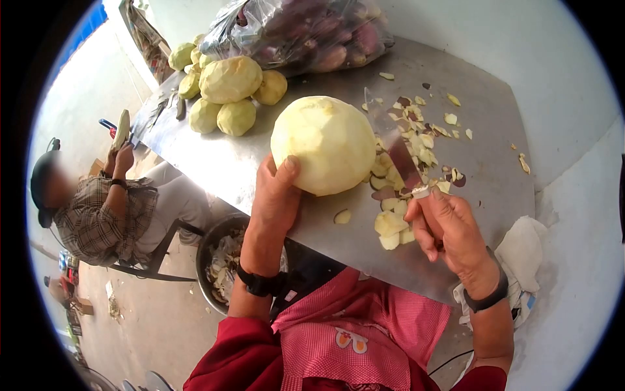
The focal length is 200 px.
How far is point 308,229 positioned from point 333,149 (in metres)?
0.140

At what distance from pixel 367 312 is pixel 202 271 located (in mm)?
971

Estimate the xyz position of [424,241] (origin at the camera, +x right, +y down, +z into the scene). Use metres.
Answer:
(0.105, 0.047, 0.205)

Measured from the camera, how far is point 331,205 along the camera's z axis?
30.7 centimetres

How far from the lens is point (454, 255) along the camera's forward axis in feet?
0.569

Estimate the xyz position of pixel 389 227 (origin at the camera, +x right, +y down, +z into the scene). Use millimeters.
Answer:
(83, 39, 275)

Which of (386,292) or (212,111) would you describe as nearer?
(212,111)

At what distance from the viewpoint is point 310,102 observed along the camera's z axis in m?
0.203

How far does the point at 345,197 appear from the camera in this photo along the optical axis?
12.23 inches

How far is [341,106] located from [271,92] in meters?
0.262

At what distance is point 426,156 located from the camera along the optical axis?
1.026 ft

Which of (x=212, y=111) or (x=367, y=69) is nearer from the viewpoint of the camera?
(x=212, y=111)

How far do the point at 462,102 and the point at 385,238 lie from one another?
422 mm

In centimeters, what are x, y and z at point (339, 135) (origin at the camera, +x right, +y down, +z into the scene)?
(0.9, -6.5, 19.6)

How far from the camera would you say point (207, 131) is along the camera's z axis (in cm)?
38.0

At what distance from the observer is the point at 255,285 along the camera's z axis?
26.3 cm

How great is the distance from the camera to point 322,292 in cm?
38.3

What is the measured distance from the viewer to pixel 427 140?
1.101 ft

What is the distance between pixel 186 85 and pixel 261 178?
22.11 inches

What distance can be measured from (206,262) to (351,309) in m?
0.964
